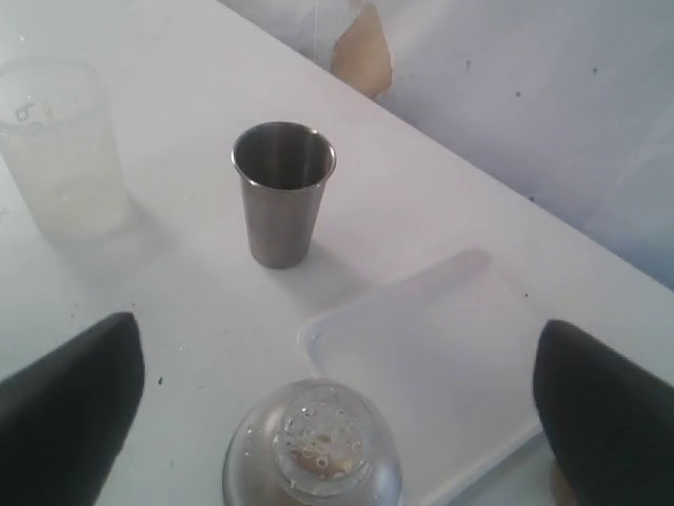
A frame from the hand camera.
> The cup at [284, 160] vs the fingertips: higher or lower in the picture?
Higher
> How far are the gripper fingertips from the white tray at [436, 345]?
Approx. 375 millimeters
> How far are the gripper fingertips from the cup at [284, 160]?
Approx. 377 millimeters
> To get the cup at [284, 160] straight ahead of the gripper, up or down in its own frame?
Down
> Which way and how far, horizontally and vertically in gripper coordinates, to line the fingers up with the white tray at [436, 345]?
Right: 94 millimeters and down: 192 millimeters
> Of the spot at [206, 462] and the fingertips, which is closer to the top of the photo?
The fingertips
